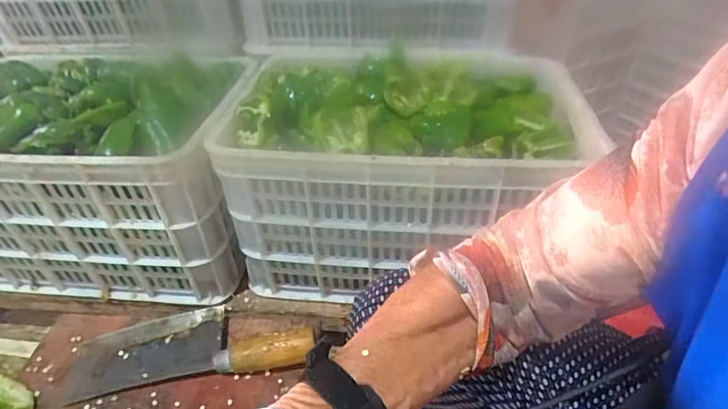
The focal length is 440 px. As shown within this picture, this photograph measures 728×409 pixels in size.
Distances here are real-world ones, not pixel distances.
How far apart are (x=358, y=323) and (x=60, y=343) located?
1.140 feet

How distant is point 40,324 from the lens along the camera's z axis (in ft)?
2.809

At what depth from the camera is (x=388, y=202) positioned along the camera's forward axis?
579mm

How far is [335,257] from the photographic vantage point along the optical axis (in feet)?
2.193

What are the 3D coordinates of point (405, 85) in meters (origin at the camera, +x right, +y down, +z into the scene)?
(0.069, -0.196, 0.716)

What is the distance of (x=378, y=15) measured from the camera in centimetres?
77.3

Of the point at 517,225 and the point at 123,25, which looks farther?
the point at 123,25

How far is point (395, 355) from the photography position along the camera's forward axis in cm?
26.6

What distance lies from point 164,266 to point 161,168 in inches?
7.65

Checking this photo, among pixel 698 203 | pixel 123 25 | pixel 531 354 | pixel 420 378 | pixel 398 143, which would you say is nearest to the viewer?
pixel 698 203

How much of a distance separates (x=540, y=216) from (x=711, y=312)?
0.098 meters

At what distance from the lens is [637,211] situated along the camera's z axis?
22.8 cm

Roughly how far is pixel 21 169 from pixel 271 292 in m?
0.388

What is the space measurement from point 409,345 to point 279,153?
1.109 feet

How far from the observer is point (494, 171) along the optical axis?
517 millimetres

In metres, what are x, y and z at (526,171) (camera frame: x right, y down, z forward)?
(0.193, -0.040, 0.517)

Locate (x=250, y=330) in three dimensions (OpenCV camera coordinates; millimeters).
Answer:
(-125, 139, 483)

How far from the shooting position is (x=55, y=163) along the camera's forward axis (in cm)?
56.0

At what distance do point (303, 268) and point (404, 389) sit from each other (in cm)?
43.7

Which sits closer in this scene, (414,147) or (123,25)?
(414,147)

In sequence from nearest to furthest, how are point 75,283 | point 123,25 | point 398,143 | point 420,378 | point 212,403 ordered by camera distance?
point 420,378 → point 212,403 → point 398,143 → point 75,283 → point 123,25

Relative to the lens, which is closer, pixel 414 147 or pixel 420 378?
pixel 420 378

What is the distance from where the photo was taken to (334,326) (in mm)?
715
